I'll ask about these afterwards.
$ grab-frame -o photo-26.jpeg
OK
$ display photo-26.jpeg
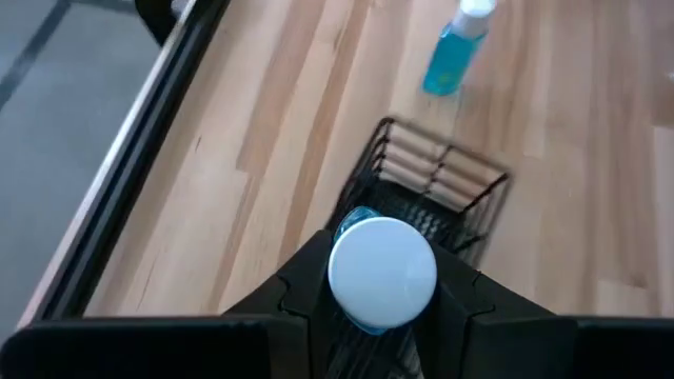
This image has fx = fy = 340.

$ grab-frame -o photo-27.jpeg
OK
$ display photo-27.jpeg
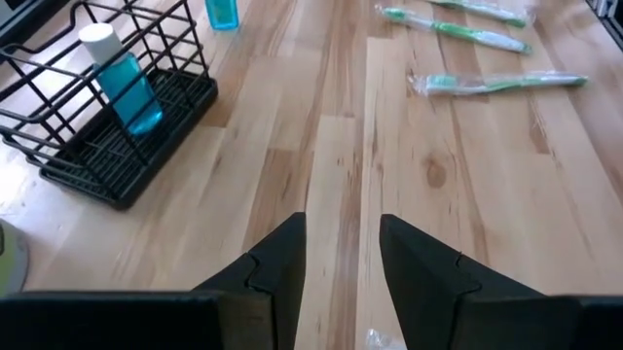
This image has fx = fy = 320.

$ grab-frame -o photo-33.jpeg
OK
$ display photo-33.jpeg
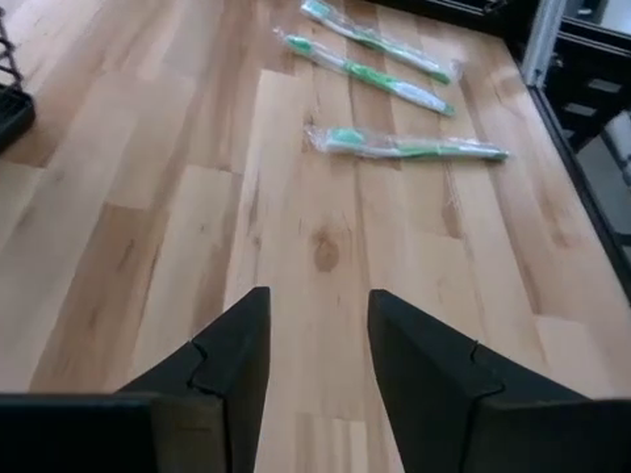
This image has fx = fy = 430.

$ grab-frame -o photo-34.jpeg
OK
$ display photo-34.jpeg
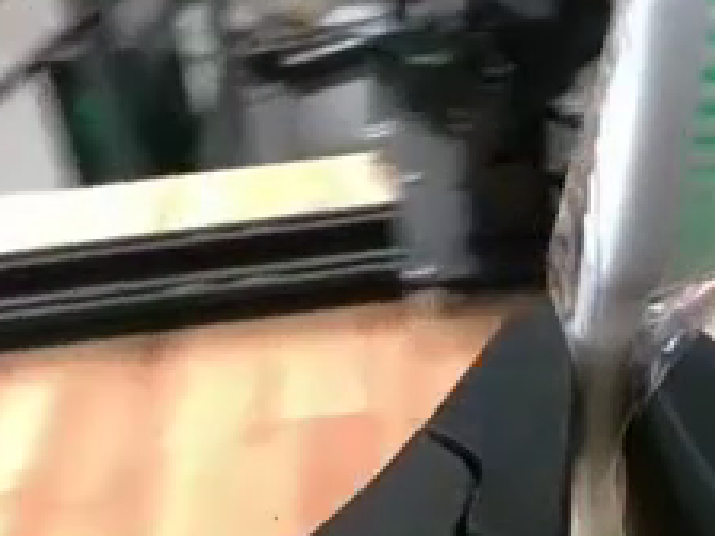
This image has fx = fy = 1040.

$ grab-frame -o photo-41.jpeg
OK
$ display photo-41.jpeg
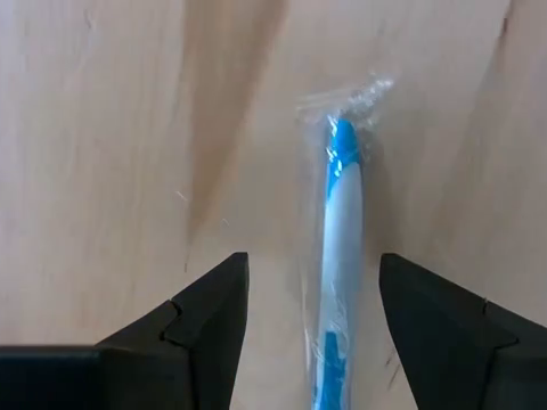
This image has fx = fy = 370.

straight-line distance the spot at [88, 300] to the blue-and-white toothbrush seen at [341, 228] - 4 in.
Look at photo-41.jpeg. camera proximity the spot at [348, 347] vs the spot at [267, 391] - The spot at [348, 347].
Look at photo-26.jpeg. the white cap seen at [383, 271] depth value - 3 in.
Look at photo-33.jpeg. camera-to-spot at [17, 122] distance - 11 in.
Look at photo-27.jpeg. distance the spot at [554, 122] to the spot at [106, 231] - 17 in.
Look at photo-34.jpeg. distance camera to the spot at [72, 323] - 22 in.
